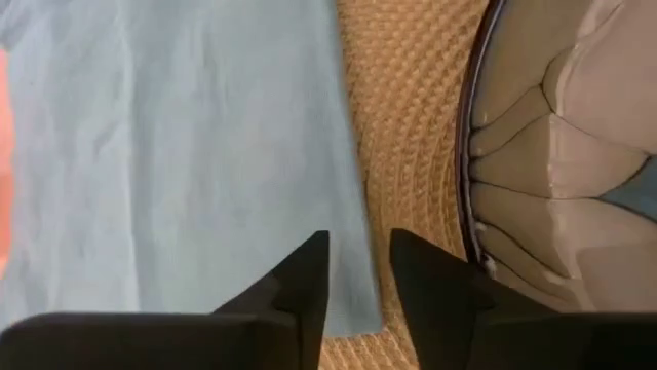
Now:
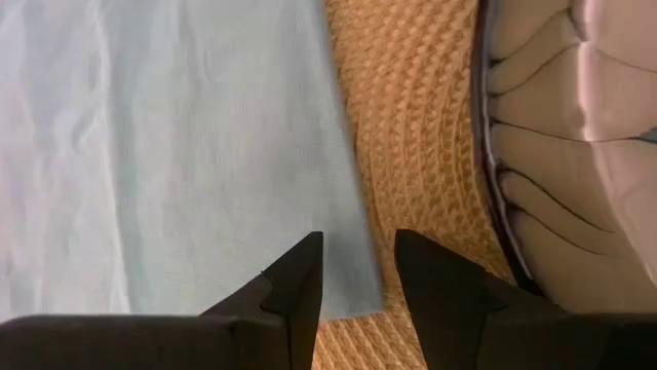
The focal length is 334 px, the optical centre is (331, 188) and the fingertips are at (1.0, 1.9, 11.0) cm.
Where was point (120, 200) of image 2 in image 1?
[137, 209]
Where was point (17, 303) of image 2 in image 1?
[31, 302]
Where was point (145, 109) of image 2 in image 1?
[166, 128]
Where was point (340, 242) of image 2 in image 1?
[346, 266]
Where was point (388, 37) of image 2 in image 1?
[387, 87]
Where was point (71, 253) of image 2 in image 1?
[86, 254]
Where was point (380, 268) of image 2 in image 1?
[380, 288]
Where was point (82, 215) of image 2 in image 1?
[99, 220]
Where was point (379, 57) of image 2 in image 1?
[378, 103]
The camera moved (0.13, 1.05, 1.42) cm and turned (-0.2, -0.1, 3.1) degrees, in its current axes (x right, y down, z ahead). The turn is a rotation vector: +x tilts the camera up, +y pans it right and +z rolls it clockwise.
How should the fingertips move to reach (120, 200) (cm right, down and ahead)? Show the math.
In image 1: (137, 209)
Lens distortion: small
With the camera's turn undone = (137, 209) rotated by (0.2, 0.1, -3.1) degrees = (139, 218)
Shift in x = 139 - 120 = 19 px
Pixels from centre = 139 - 331 = -192 px
Depth = (focal length * move right - pixels from centre * move ahead) / shift = (334 * 0.13 - (-192) * 1.42) / 19 = (43.42 - (-272.64)) / 19 = 316.06 / 19 = 16.6 cm
Right of the camera = (x - centre x) * depth / focal length = (120 - 331) * 16.6 / 334 = -10.5 cm
Down from the camera = (y - centre y) * depth / focal length = (200 - 188) * 16.6 / 334 = 0.6 cm
Offset = (right, down, depth) - fingertips = (-10.5, 0.6, 16.6) - (1.0, 1.9, 11.0) = (-11.5, -1.3, 5.6) cm
Between the fingers? no
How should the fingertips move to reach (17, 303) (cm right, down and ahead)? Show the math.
In image 1: (31, 302)
Lens distortion: small
With the camera's turn undone = (31, 302) rotated by (0.2, 0.1, -3.1) degrees = (39, 317)
Shift in x = 39 - 17 = 22 px
Pixels from centre = 39 - 331 = -292 px
Depth = (focal length * move right - pixels from centre * move ahead) / shift = (334 * 0.13 - (-292) * 1.42) / 22 = (43.42 - (-414.64)) / 22 = 458.06 / 22 = 20.8 cm
Right of the camera ≈ -19.8 cm
Down from the camera ≈ 7.3 cm
Offset = (right, down, depth) - fingertips = (-19.8, 7.3, 20.8) - (1.0, 1.9, 11.0) = (-20.8, 5.4, 9.8) cm
Between the fingers? no
